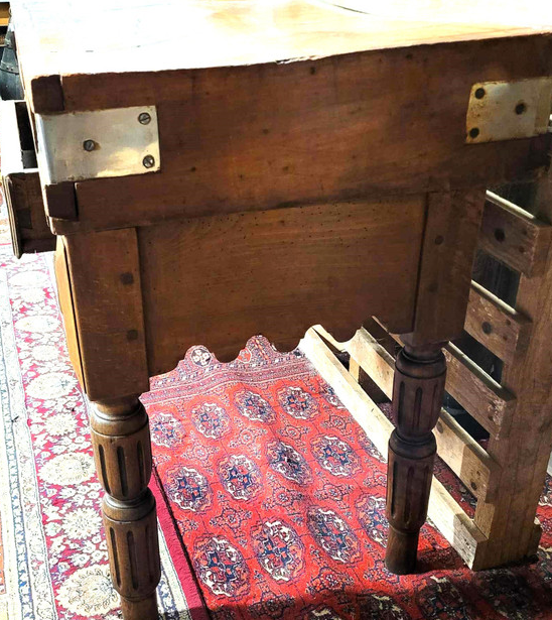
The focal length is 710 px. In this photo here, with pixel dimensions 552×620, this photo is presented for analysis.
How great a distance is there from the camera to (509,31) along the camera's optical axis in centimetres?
91

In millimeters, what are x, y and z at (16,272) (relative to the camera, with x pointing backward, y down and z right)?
(-2656, -139, -971)

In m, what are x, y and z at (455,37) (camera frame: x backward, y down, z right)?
(-0.88, -0.34, 0.22)

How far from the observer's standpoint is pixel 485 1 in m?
1.09

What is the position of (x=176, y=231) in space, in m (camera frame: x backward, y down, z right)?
(-0.89, -0.10, -0.13)

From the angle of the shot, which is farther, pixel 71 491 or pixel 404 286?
pixel 71 491

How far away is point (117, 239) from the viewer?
2.83ft

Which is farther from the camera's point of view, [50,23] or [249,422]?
[249,422]

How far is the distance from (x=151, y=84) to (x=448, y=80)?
0.37 m

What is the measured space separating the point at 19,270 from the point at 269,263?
1.96 m

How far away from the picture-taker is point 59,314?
2.39 meters

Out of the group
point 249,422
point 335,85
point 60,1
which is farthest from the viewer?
point 249,422

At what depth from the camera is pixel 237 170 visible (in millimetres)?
855

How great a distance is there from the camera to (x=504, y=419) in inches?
49.9

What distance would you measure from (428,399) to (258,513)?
20.8 inches

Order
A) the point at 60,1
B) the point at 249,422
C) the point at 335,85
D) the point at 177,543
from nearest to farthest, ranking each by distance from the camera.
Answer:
the point at 335,85
the point at 60,1
the point at 177,543
the point at 249,422

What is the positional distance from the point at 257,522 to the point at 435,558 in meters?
0.38

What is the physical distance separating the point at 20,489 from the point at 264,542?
586mm

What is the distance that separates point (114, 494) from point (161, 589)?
364 millimetres

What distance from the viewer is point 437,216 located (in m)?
0.99

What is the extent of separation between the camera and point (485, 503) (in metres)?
1.36

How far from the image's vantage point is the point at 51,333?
7.47 ft

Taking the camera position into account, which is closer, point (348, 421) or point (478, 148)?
point (478, 148)
